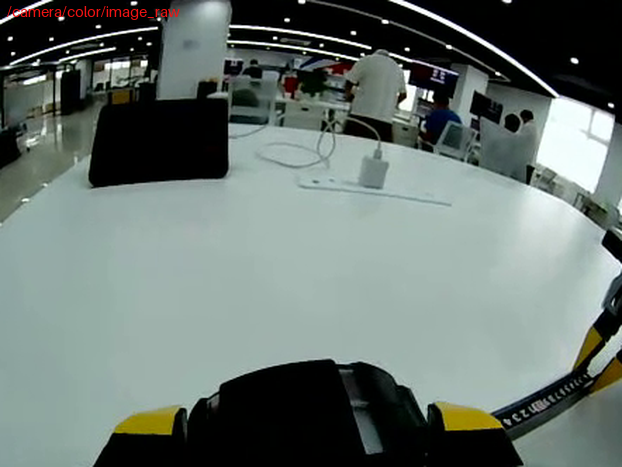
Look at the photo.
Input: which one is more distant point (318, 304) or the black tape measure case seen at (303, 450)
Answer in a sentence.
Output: Point (318, 304) is further away.
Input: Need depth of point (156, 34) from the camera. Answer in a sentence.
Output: The depth is 424.6 cm.
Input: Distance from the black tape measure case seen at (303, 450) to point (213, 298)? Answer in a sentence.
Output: It's about 17.5 cm.
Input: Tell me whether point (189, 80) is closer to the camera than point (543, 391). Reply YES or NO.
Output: NO
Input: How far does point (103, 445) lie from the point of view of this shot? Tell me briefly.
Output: Looks like 9.7 cm.
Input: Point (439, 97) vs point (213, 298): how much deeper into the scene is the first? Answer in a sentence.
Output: It's 278.5 cm farther away.
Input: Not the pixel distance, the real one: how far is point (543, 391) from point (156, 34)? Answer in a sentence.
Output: I get 653.6 cm.
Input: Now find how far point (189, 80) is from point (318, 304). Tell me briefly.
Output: 585.1 cm
